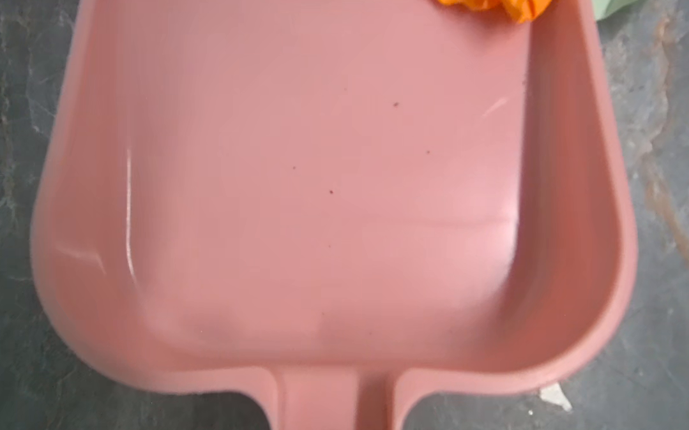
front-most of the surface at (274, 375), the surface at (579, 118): the surface at (274, 375)
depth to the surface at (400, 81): 136 mm
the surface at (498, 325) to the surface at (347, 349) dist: 44 mm
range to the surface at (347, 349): 122 mm
